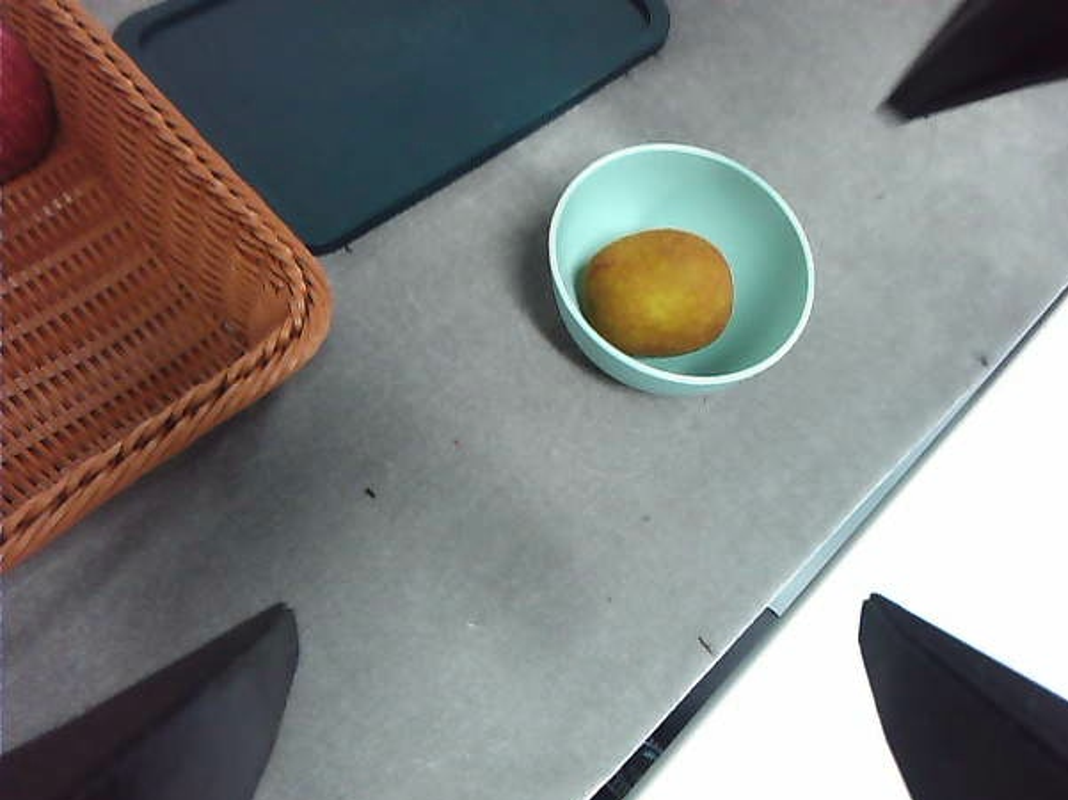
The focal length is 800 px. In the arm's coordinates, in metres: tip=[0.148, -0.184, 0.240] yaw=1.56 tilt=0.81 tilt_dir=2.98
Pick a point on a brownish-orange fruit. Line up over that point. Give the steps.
Brownish-orange fruit: pixel (658, 285)
Where the gripper would land: (506, 737)
Gap right in the image ≈ 0.058 m
Gap up in the image ≈ 0.181 m
Image right, in the arm's axes = (cos(yaw), sin(yaw)) = (cos(1.56), sin(1.56)) = (0.011, 1.000)
Image up, in the arm's axes = (-sin(yaw), cos(yaw)) = (-1.000, 0.011)
Move = gap right × image right + gap up × image up = 0.058 × (0.011, 1.000) + 0.181 × (-1.000, 0.011) = (-0.180, 0.060) m
Goal = tip + move = (0.148, -0.184) + (-0.180, 0.060) = (-0.032, -0.124) m
Distance to move = √((-0.180)² + 0.060²) = 0.190 m
Lined up already (within 0.02 m)? 0.190 ≥ 0.02, so no
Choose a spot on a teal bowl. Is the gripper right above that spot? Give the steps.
Teal bowl: pixel (642, 187)
Where the gripper would land: (506, 737)
Gap right in the image ≈ 0.054 m
Gap up in the image ≈ 0.242 m
Image right, in the arm's axes = (cos(yaw), sin(yaw)) = (cos(1.56), sin(1.56)) = (0.011, 1.000)
Image up, in the arm's axes = (-sin(yaw), cos(yaw)) = (-1.000, 0.011)
Move = gap right × image right + gap up × image up = 0.054 × (0.011, 1.000) + 0.242 × (-1.000, 0.011) = (-0.241, 0.057) m
Goal = tip + move = (0.148, -0.184) + (-0.241, 0.057) = (-0.093, -0.127) m
Distance to move = √((-0.241)² + 0.057²) = 0.248 m
Lined up (within 0.02 m)? 0.248 ≥ 0.02, so no
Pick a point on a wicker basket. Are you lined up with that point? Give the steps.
Wicker basket: pixel (164, 301)
Where the gripper would land: (506, 737)
Gap right in the image ≈ -0.154 m
Gap up in the image ≈ 0.175 m
Image right, in the arm's axes = (cos(yaw), sin(yaw)) = (cos(1.56), sin(1.56)) = (0.011, 1.000)
Image up, in the arm's axes = (-sin(yaw), cos(yaw)) = (-1.000, 0.011)
Move = gap right × image right + gap up × image up = -0.154 × (0.011, 1.000) + 0.175 × (-1.000, 0.011) = (-0.177, -0.152) m
Goal = tip + move = (0.148, -0.184) + (-0.177, -0.152) = (-0.029, -0.336) m
Distance to move = √((-0.177)² + (-0.152)²) = 0.233 m
Lined up (within 0.02 m)? 0.233 ≥ 0.02, so no
